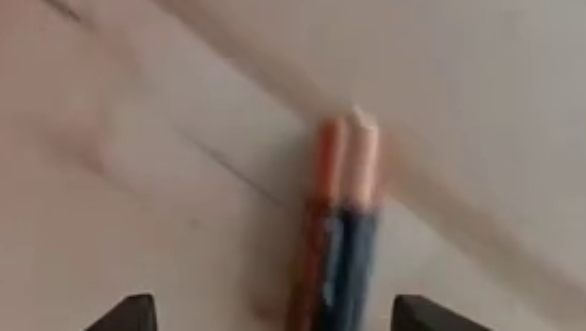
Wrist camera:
Input: Looking at this photo, what's the depth of the point at (33, 56)? Answer in a sentence.
Output: It's about 5.2 inches away.
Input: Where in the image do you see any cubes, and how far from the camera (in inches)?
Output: I can't spot any cubes.
Input: depth from camera for the loose battery at pixel (331, 248)
Tell me briefly.
Output: Close to 5.1 inches.
